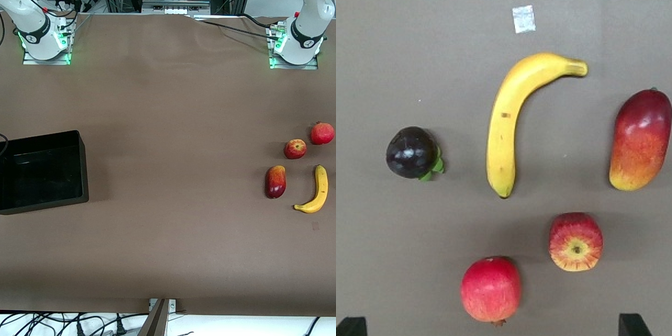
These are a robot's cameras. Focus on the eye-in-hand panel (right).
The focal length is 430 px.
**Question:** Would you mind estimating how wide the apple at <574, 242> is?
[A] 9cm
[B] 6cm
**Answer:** B

